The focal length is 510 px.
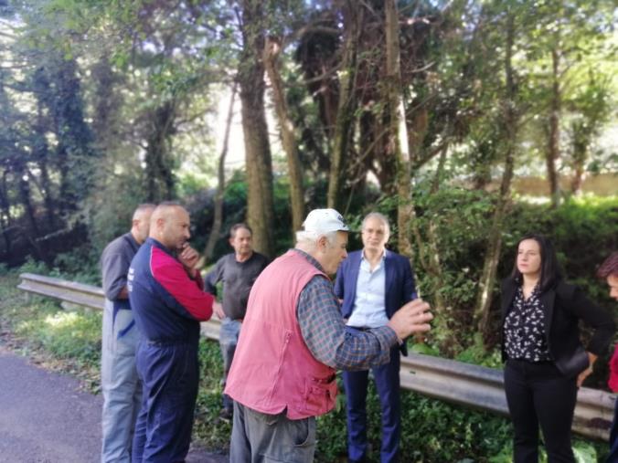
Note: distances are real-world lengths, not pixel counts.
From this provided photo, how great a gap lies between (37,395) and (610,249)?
361 inches

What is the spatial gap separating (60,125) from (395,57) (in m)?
8.15

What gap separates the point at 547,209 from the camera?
31.5 feet

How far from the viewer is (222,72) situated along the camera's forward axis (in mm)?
8562

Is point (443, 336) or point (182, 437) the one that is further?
point (443, 336)

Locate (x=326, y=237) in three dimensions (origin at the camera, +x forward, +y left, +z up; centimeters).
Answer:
(253, -9, -3)

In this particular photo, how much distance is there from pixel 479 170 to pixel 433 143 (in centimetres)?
128

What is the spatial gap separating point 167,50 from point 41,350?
5.96m

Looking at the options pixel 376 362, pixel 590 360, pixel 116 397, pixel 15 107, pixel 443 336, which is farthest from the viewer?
pixel 15 107

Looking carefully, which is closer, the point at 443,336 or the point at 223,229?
the point at 443,336

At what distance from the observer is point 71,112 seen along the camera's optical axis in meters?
11.0

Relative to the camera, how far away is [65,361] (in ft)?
20.5

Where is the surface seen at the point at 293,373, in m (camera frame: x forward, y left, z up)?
(2.37, 0.07, -0.66)

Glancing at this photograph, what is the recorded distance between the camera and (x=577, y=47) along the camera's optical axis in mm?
8234

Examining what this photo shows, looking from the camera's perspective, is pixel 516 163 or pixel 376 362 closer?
pixel 376 362

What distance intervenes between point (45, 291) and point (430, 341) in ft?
20.2

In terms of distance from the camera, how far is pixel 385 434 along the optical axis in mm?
3893

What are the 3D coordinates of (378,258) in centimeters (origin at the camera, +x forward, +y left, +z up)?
(420, -57, -23)

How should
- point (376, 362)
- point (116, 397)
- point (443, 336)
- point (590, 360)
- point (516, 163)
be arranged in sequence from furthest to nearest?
point (516, 163) > point (443, 336) > point (116, 397) > point (590, 360) > point (376, 362)

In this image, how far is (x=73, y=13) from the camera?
5.55 meters

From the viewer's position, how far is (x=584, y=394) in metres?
3.59

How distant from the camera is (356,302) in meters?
4.20

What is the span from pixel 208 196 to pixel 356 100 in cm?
674
